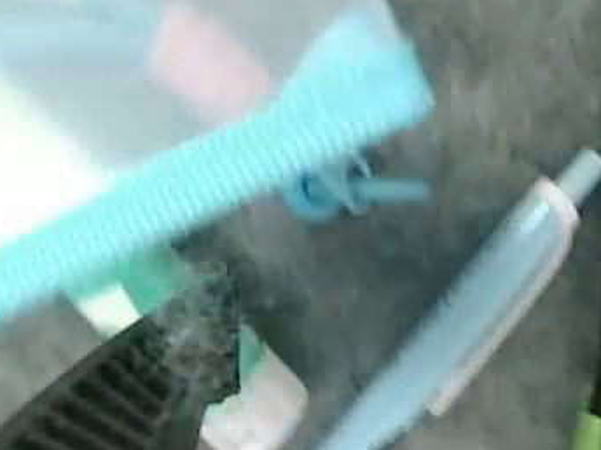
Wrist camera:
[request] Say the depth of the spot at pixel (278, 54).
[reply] Roughly 15.2 centimetres.
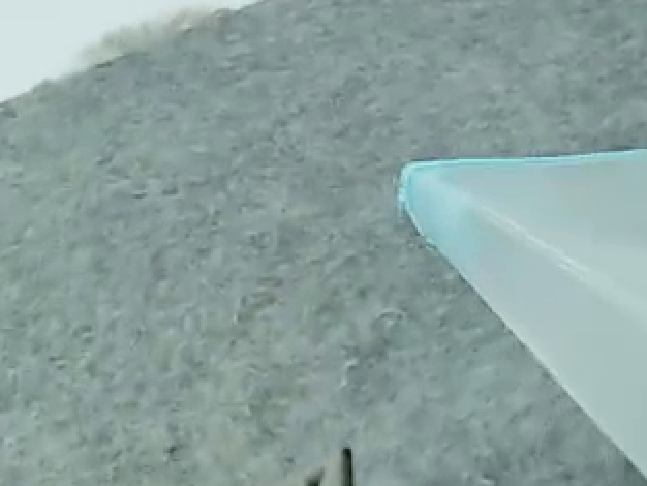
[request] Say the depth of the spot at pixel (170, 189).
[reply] Roughly 34.6 centimetres.
